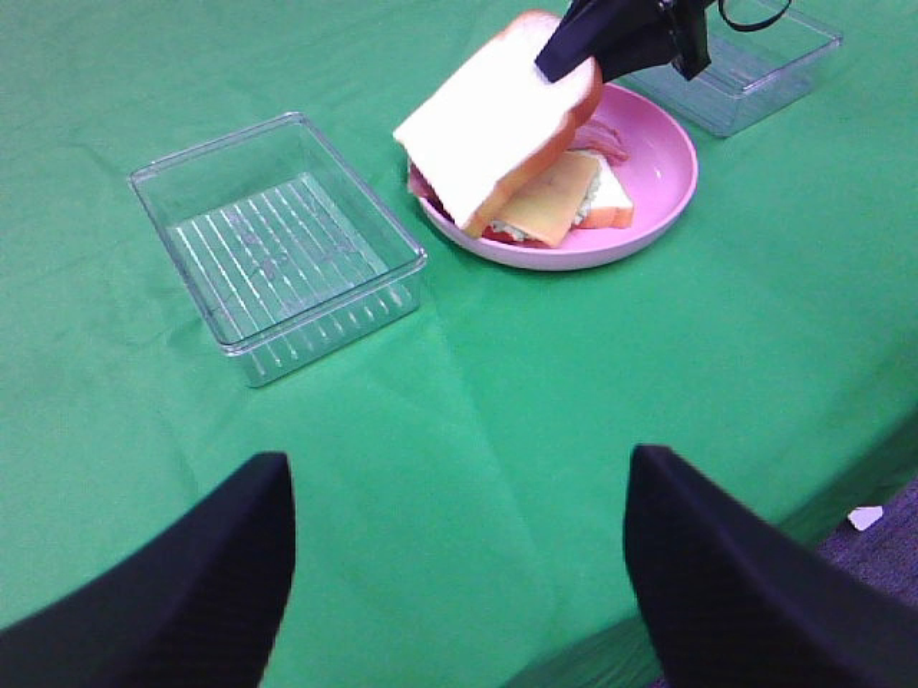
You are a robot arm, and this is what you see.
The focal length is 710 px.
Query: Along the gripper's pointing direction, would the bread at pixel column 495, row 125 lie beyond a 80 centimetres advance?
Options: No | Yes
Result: No
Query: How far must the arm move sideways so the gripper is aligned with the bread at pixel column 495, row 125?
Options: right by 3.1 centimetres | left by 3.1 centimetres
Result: right by 3.1 centimetres
